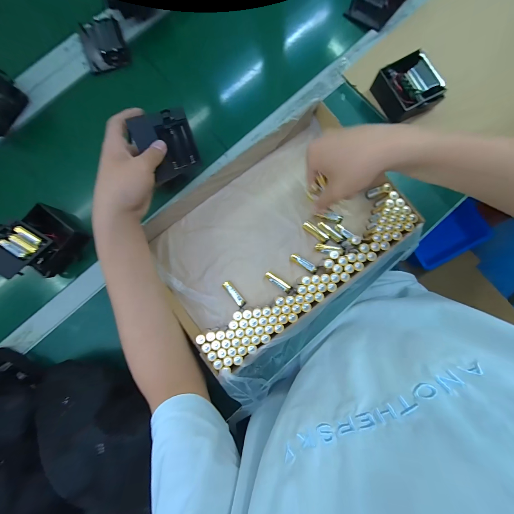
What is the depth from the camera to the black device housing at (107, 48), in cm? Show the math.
Edges: (94, 19), (113, 70)
Real size across the view ≈ 10.4 cm
Size in pixels = √((113 - 94)² + (70 - 19)²) = 54 px
Focal length ≈ 240 px
Depth = focal length · real size / size in pixels = 240 · 10.4 / 54 = 46.2 cm
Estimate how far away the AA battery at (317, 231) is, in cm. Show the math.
Edges: (303, 223), (327, 241)
Real size across the view ≈ 4.8 cm
Size in pixels = √((327 - 303)² + (241 - 223)²) = 30 px
Depth = focal length · real size / size in pixels = 240 · 4.8 / 30 = 38.4 cm
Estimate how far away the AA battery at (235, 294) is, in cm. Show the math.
Edges: (224, 281), (244, 306)
Real size across the view ≈ 5.1 cm
Size in pixels = √((244 - 224)² + (306 - 281)²) = 32 px
Depth = focal length · real size / size in pixels = 240 · 5.1 / 32 = 38.2 cm
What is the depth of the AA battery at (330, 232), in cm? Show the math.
Edges: (318, 223), (341, 242)
Real size across the view ≈ 4.9 cm
Size in pixels = √((341 - 318)² + (242 - 223)²) = 30 px
Depth = focal length · real size / size in pixels = 240 · 4.9 / 30 = 39.2 cm
